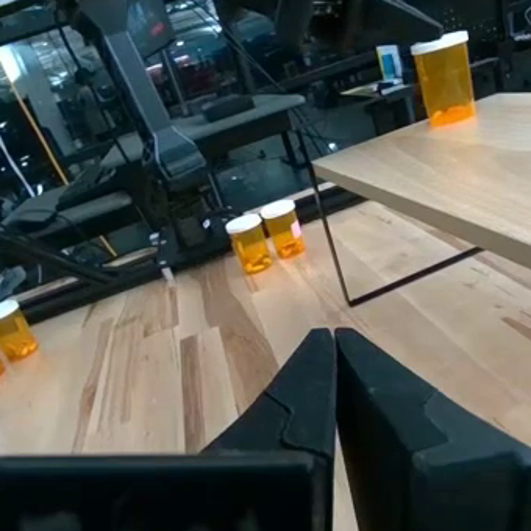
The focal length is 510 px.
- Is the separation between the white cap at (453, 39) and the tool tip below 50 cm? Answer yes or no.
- Yes.
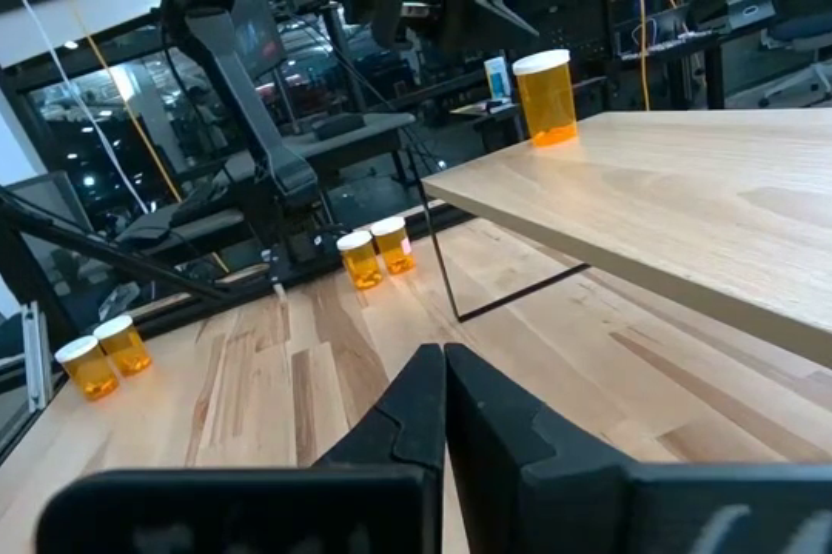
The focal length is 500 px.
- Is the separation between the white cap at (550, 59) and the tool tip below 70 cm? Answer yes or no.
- Yes.
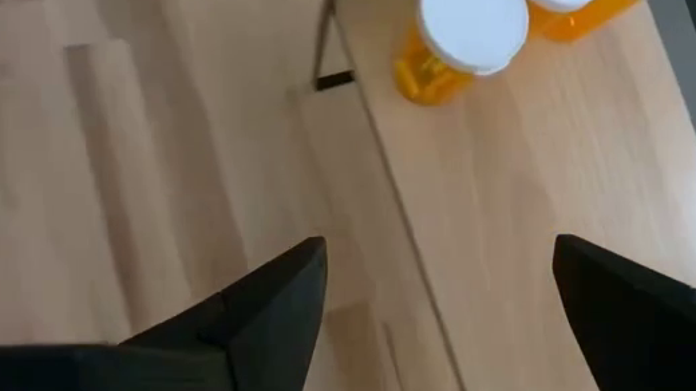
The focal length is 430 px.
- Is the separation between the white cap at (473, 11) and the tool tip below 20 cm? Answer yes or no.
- Yes.
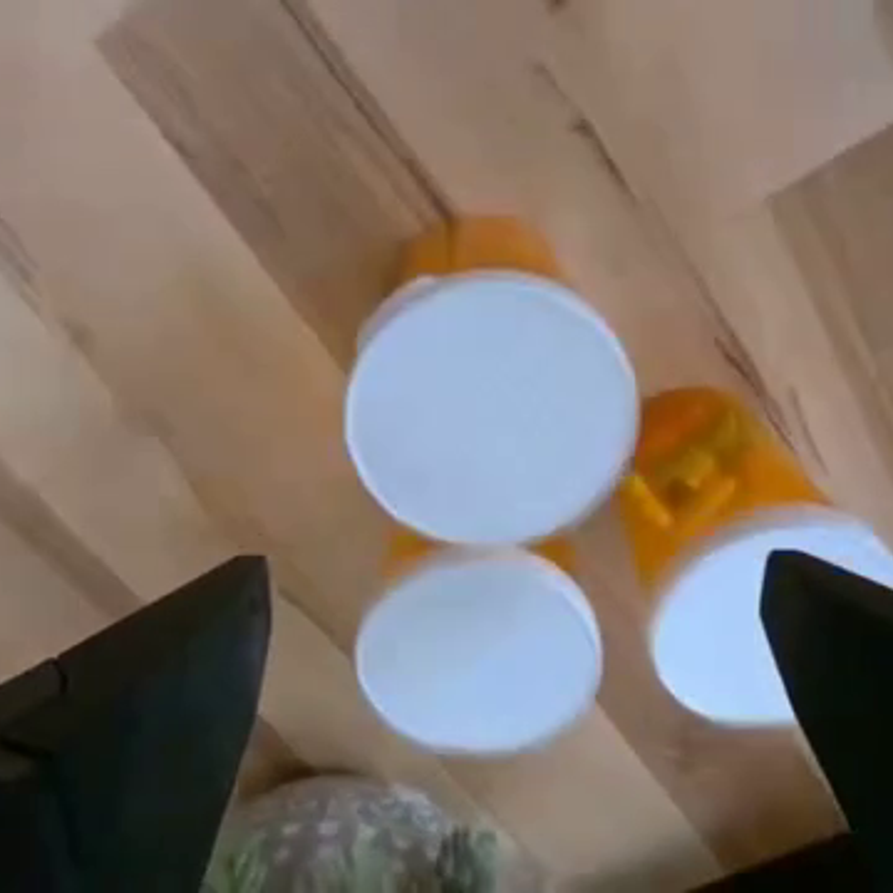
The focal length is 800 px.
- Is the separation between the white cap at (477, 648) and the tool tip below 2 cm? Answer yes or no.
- No.
